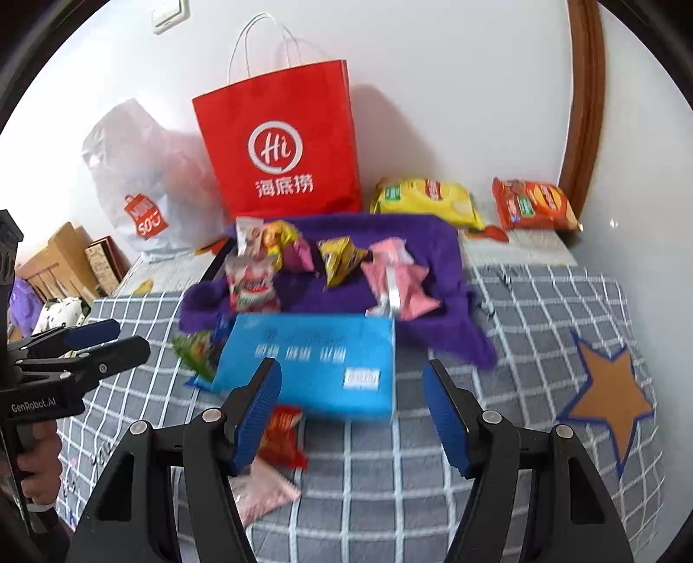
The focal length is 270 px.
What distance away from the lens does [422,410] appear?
0.731 ft

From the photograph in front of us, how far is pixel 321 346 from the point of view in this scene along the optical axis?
0.213m

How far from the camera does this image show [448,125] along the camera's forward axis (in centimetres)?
39.0

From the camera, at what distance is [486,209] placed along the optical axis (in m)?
0.456

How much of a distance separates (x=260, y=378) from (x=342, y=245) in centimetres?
22.5

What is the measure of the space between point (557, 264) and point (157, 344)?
1.970ft

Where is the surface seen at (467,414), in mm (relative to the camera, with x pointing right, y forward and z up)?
(37, 74, -39)

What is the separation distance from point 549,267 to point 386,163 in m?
0.336

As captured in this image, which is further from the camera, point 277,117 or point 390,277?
point 277,117

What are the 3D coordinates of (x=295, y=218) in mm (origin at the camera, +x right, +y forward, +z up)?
(-90, 407, 120)

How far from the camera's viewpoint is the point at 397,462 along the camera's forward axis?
0.633ft

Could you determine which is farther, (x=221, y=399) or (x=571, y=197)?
(x=571, y=197)

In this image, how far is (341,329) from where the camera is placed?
0.733 ft

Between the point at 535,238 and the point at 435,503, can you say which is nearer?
the point at 435,503

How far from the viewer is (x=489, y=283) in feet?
1.026

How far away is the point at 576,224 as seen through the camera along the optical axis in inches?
14.86

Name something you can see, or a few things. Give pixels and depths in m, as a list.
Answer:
- pink packet [260, 494]: 0.160 m
- purple towel [433, 255]: 0.338 m
- blue cardboard box [312, 364]: 0.203 m
- red packet [282, 433]: 0.185 m
- red paper bag [282, 147]: 0.333 m
- white plastic bag [139, 173]: 0.291 m

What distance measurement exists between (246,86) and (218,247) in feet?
0.940
